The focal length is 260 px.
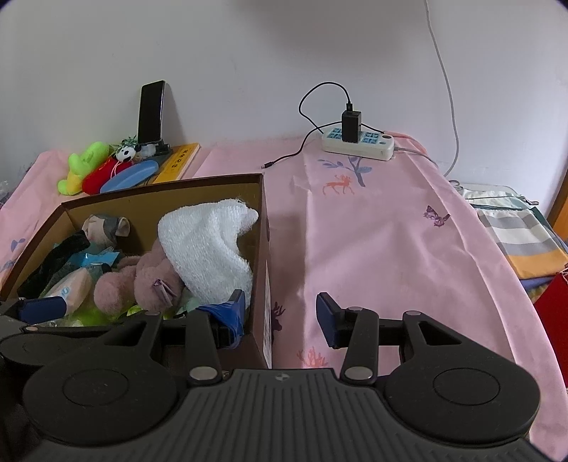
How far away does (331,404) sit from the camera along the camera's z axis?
0.05 metres

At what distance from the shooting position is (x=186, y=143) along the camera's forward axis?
2.154ft

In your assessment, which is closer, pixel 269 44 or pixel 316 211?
pixel 316 211

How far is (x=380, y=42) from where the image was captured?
1.588 ft

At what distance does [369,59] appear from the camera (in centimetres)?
51.6

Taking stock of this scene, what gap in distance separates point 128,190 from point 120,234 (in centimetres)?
6.9

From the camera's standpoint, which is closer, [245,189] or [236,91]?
[245,189]

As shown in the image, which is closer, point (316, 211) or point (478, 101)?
point (316, 211)

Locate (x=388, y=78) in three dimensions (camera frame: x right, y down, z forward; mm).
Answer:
(264, -386, 544)

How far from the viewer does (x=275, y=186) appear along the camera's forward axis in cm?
47.9

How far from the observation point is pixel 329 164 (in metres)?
0.54

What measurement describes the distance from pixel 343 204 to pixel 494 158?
692 millimetres

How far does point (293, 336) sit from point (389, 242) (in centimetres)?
19.0

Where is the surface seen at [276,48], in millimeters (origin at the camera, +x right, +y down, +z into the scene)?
(-17, -426, 507)

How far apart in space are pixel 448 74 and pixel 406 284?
0.61 meters

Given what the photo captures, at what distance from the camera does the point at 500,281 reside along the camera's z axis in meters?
0.27

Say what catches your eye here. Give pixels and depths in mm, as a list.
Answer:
- desk (373, 231): 363 mm

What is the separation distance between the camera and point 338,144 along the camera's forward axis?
0.56 m
